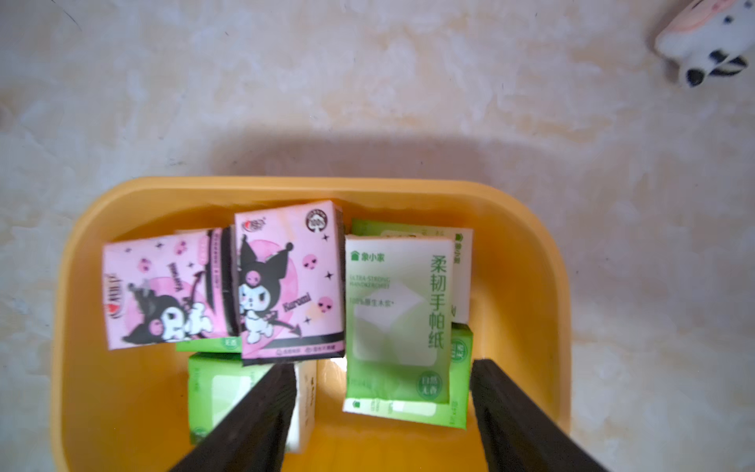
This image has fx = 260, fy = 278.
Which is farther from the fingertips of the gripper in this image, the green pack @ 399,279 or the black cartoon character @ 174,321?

the black cartoon character

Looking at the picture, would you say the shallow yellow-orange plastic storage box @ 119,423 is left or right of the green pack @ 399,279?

left

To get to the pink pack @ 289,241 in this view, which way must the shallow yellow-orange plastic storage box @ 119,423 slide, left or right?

right

